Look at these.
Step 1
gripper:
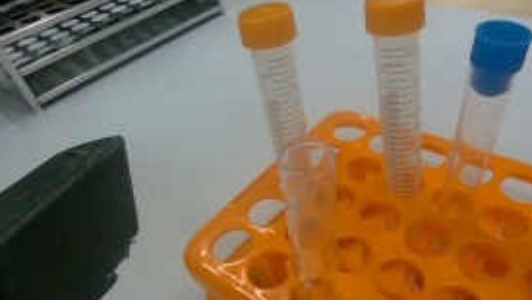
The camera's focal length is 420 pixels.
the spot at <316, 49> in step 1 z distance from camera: 0.41 metres
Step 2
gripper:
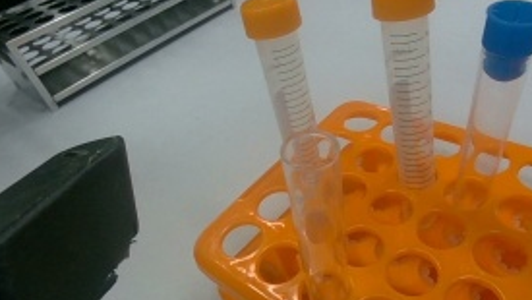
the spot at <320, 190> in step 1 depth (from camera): 0.11 metres
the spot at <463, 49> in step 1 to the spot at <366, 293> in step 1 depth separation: 0.21 metres
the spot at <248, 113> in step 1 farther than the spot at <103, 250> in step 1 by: 0.27 metres
